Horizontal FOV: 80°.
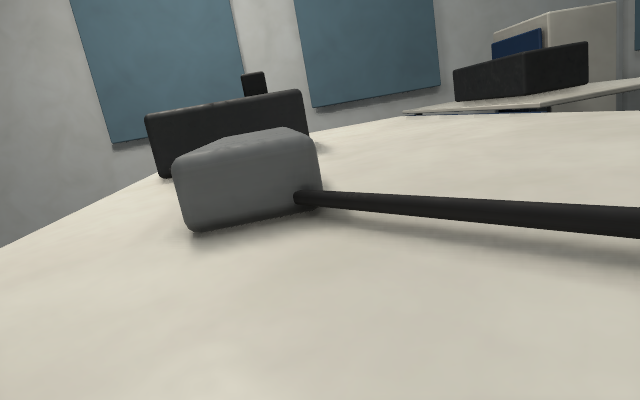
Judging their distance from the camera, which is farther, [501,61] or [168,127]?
[501,61]

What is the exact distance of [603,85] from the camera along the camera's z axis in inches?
86.08

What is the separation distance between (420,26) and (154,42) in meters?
2.610

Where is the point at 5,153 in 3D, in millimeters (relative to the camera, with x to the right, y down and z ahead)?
(-3019, -446, 3670)

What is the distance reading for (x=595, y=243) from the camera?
0.270 m

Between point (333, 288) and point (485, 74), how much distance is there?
2.832m

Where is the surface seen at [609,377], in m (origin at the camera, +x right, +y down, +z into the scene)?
(0.117, 0.072, 0.154)

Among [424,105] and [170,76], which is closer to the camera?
[170,76]

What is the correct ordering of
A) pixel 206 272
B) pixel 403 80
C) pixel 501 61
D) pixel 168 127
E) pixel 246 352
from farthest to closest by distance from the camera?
pixel 403 80
pixel 501 61
pixel 168 127
pixel 206 272
pixel 246 352

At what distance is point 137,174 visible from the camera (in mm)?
3875

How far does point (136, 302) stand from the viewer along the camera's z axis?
30.8 cm

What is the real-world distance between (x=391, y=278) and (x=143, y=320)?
181mm

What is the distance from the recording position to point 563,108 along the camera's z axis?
3.128 meters

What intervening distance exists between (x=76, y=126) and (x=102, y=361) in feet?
13.804

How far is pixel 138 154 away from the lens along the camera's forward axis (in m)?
3.837

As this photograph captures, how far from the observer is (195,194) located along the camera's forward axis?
17.88 inches

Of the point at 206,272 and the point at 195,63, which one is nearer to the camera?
the point at 206,272

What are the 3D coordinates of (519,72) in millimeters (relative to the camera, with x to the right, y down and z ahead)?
(1216, -777, 2331)

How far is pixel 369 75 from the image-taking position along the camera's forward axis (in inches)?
154.37

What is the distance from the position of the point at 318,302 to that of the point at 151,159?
4.017 m

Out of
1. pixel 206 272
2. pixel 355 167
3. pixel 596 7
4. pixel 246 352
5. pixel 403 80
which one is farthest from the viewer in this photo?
pixel 403 80

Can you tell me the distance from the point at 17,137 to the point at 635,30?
6371 mm

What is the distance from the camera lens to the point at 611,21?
3.033 metres
